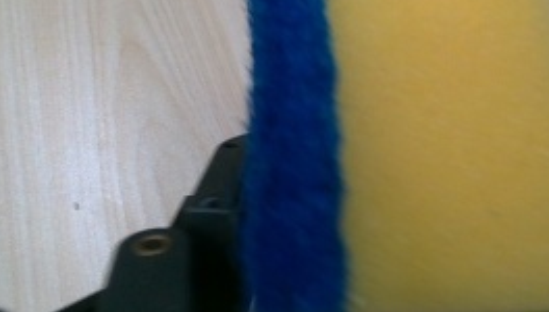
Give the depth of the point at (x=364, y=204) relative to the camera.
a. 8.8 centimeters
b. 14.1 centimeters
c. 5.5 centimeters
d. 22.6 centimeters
c

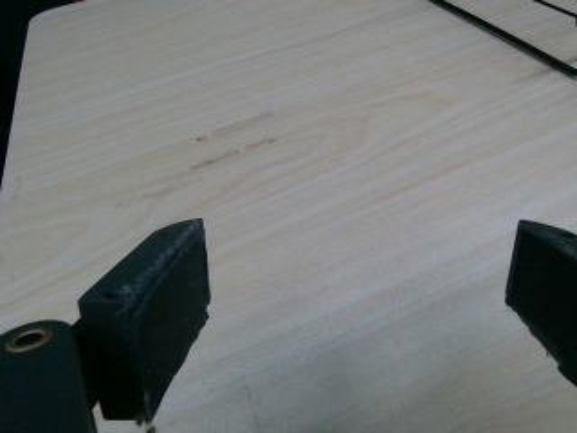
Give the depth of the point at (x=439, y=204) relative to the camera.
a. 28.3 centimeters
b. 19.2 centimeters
b

